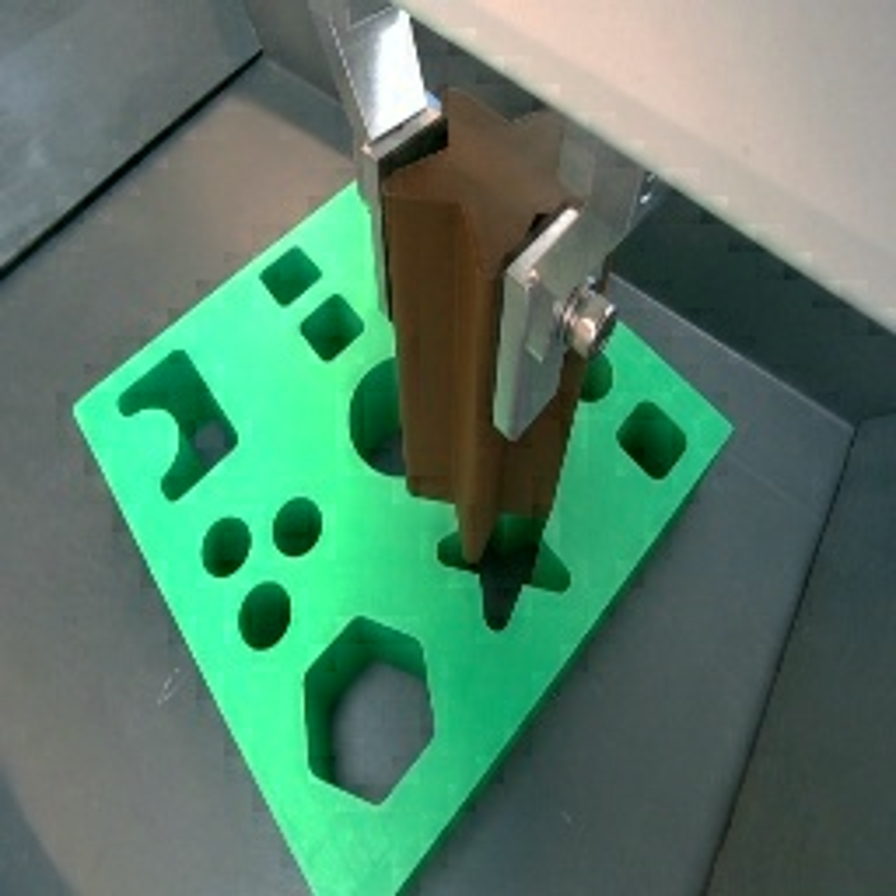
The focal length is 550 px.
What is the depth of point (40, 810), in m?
0.246
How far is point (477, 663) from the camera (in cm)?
21.6
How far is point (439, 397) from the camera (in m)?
0.158
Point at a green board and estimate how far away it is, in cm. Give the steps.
Position in the image: (239, 449)
Edge pixels: (140, 352), (555, 675)
Apparent size = sqrt((555 - 140)^2 + (675 - 352)^2) = 526 px
True size ≈ 23.6 cm
Depth = focal length * true size / apparent size = 550 * 23.6 / 526 = 24.7 cm
